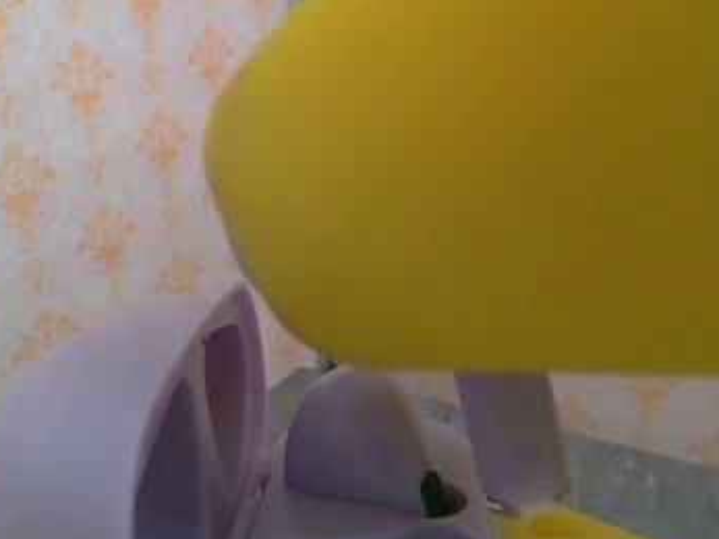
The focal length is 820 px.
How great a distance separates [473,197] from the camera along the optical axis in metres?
0.04

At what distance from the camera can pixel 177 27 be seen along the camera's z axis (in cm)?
67.5

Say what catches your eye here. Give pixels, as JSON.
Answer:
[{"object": "case", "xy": [133, 517]}]

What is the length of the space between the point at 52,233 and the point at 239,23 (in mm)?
268

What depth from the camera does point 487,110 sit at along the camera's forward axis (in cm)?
3.5

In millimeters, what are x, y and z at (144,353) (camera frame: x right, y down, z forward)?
(-16, 6, 61)

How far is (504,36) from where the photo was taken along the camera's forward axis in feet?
0.11

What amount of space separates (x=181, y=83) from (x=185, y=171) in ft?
0.25

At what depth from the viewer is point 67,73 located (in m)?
0.59

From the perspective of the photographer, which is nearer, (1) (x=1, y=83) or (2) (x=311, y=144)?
(2) (x=311, y=144)

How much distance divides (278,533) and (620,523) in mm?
626

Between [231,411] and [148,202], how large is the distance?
0.62 m

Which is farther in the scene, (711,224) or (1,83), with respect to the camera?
(1,83)

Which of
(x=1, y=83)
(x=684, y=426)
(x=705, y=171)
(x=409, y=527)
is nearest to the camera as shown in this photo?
(x=705, y=171)

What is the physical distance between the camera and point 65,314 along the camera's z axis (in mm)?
621

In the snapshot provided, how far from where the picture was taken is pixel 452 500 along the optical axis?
0.237 ft

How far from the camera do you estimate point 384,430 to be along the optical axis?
0.07 meters

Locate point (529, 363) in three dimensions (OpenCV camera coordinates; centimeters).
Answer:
(0.8, 0.4, 3.9)
